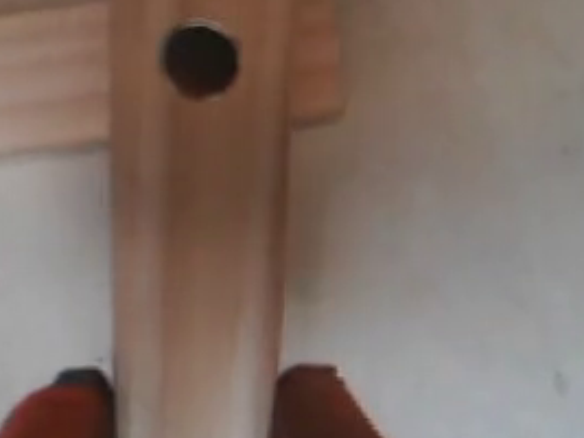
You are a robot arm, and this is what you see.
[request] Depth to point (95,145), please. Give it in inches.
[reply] Looks like 5.1 in.
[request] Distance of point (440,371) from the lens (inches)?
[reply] About 5.5 in.
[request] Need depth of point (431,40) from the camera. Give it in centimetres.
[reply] Roughly 13.0 cm from the viewpoint.
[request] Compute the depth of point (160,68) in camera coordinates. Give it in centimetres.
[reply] Depth: 9.8 cm.
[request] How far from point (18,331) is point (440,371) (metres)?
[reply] About 0.057 m.
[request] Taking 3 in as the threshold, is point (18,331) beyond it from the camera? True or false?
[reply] True
